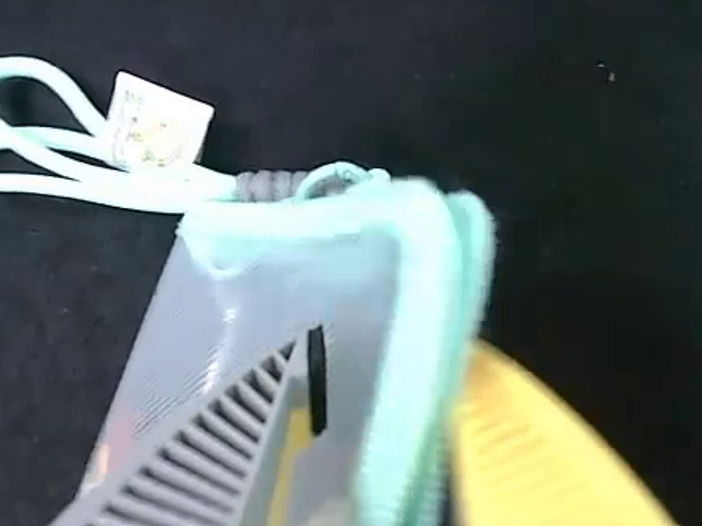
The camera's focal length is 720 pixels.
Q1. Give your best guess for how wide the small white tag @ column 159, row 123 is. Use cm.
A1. 3.0 cm

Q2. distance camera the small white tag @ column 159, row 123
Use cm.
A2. 21.8 cm

